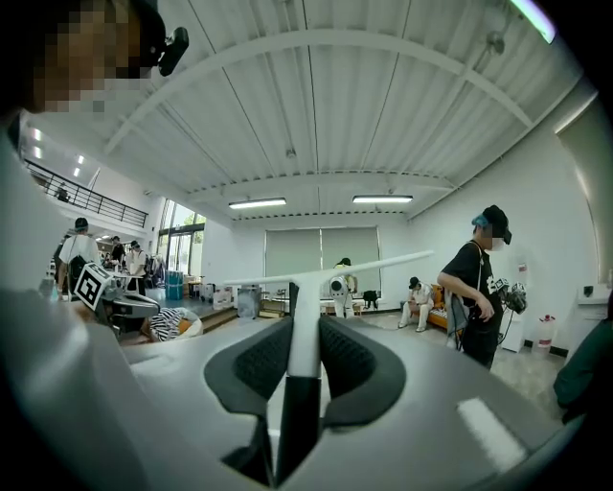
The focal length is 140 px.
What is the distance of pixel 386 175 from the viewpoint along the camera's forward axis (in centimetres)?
225.2

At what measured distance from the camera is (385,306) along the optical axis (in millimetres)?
3813

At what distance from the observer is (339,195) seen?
10.515 ft

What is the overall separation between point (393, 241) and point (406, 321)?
93.96 inches

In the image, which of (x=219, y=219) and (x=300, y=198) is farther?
(x=219, y=219)

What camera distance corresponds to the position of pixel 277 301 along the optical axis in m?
3.95

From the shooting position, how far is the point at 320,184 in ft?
7.90

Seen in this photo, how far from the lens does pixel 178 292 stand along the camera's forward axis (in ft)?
12.04

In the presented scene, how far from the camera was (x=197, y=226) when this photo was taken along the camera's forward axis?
525.0 cm

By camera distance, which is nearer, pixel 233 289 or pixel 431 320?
pixel 431 320

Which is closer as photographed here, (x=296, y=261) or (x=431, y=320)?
(x=431, y=320)

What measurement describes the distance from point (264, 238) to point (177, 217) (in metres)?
5.01

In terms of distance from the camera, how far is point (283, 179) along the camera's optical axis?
97.50 inches

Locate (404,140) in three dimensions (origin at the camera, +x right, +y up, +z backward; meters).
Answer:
(1.379, 1.436, -1.505)

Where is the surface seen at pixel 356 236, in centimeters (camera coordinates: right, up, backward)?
(163.6, 25.5, -439.9)

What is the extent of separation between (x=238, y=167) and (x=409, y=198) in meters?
3.16

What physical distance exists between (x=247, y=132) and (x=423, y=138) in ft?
7.78
